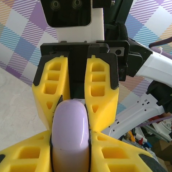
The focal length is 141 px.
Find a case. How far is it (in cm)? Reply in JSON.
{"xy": [69, 125], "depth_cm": 7.1}
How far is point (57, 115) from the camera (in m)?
0.077
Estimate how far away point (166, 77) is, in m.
0.318
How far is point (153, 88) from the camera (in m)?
0.415
